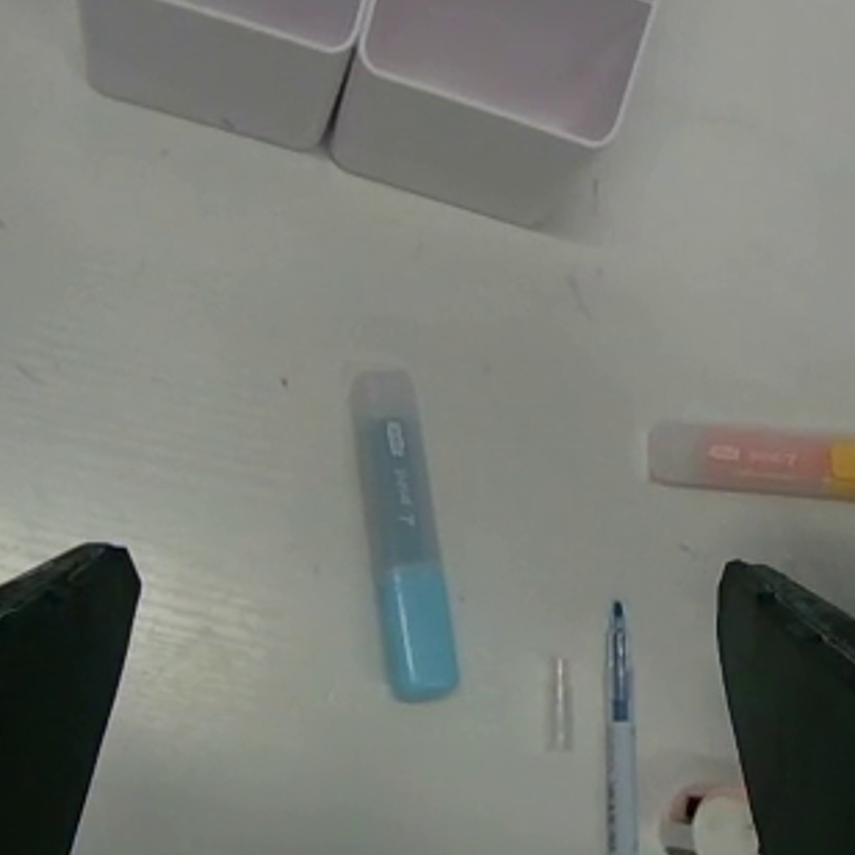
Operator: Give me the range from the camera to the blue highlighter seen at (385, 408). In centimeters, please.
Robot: 39.5 cm
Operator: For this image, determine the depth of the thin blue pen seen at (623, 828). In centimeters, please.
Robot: 38.9 cm
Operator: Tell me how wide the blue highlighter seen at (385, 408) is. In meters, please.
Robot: 0.024 m
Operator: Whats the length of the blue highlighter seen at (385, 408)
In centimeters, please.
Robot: 11.9 cm
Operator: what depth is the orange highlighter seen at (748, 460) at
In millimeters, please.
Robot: 428 mm
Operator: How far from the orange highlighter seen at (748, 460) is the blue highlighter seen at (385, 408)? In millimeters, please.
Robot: 145 mm
